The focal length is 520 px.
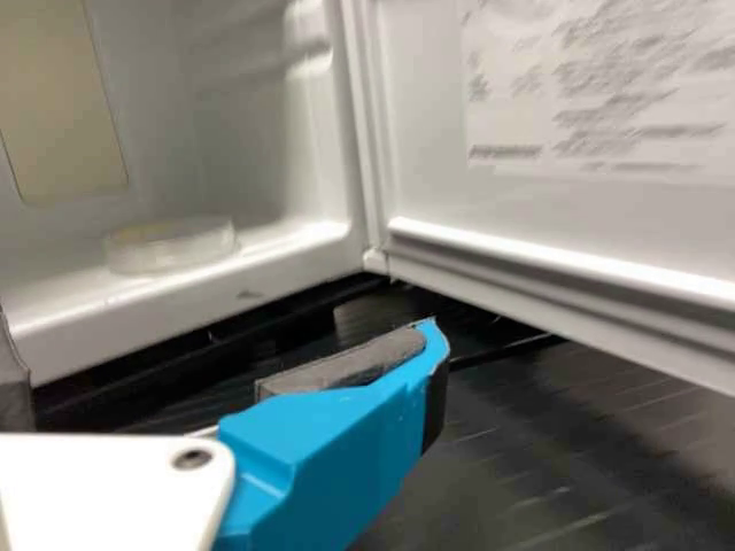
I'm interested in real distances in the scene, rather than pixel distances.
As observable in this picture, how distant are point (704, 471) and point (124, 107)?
58.0 cm

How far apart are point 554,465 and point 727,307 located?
0.105 m

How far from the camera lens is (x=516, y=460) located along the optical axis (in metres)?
0.251

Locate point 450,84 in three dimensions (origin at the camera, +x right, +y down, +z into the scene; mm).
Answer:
(51, -110, 304)

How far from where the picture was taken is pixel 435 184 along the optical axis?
343mm

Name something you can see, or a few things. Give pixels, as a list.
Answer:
- petri dish [170,243]

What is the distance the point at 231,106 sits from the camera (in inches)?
20.82

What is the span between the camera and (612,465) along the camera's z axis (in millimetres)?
241

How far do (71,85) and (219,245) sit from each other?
0.814ft

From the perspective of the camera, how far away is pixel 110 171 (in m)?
0.552

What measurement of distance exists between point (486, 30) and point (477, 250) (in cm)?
12.1

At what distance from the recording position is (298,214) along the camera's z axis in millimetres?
480

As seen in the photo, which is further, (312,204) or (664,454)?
(312,204)

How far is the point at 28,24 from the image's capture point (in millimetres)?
487

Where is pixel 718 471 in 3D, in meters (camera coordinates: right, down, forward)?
(0.158, 0.089, 0.229)

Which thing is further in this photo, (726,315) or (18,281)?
(18,281)

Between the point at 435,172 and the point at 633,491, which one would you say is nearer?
the point at 633,491

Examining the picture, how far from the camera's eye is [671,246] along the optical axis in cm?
21.4
